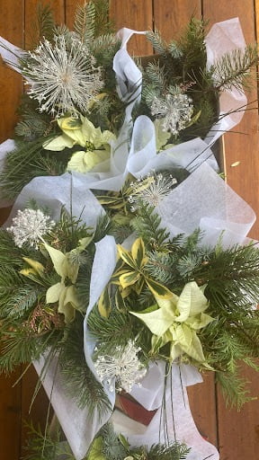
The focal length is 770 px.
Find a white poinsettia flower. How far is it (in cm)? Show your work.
Pixel: (179, 322)
Opposite edges: (172, 359), (189, 282)
Span in pixels = √((189 - 172)² + (359 - 282)²) = 79 px
Actual span ≈ 14.9 cm
Depth = focal length · actual span / span in pixels = 770 · 14.9 / 79 = 145.2 cm
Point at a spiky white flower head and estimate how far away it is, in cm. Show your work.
Pixel: (63, 75)
Opposite edges: (55, 36), (74, 115)
Span in pixels = √((74 - 55)² + (115 - 36)²) = 81 px
Actual span ≈ 16.8 cm
Depth = focal length · actual span / span in pixels = 770 · 16.8 / 81 = 159.7 cm
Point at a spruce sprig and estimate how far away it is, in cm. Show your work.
Pixel: (80, 372)
Opposite edges: (67, 327), (100, 416)
Span in pixels = √((100 - 67)² + (416 - 327)²) = 95 px
Actual span ≈ 18.5 cm
Depth = focal length · actual span / span in pixels = 770 · 18.5 / 95 = 149.9 cm
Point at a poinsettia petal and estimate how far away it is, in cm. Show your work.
Pixel: (156, 321)
Opposite edges: (129, 312), (171, 323)
Span in pixels = √((171 - 129)² + (323 - 312)²) = 43 px
Actual span ≈ 7.9 cm
Depth = focal length · actual span / span in pixels = 770 · 7.9 / 43 = 141.5 cm
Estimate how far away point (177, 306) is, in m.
1.426
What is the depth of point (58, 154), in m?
1.703
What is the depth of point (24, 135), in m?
1.690
